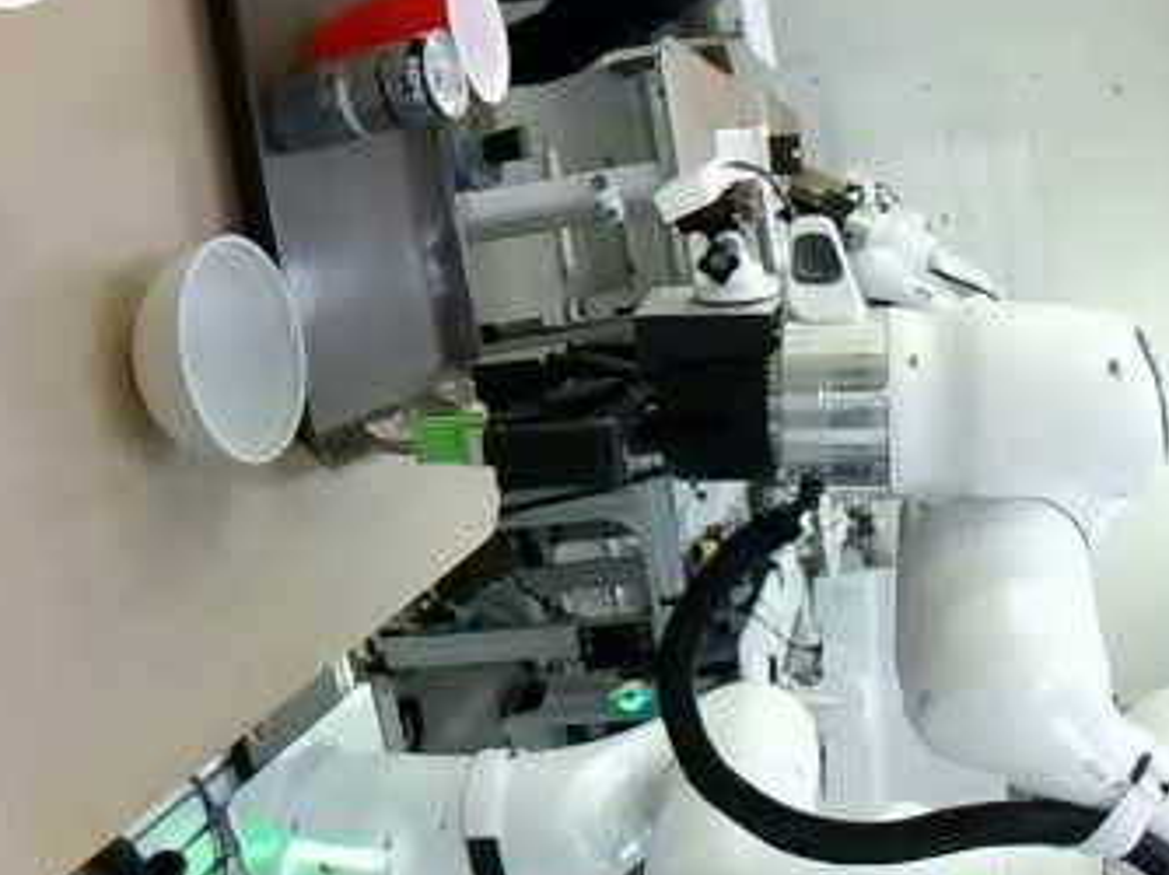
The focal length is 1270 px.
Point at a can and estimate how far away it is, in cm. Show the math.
Pixel: (411, 82)
Edges: (266, 123), (462, 71)
Span in the image = √((462 - 266)² + (123 - 71)²) = 203 px
Real span ≈ 12.3 cm
Distance from the camera = focal length × real span / span in the image = 1270 × 12.3 / 203 = 77.0 cm
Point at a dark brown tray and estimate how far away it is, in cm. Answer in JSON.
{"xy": [358, 218], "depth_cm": 82.3}
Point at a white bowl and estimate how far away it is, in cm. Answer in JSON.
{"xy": [218, 323], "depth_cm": 64.4}
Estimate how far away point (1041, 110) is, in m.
4.127
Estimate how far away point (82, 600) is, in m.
0.614
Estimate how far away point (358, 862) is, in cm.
82.2
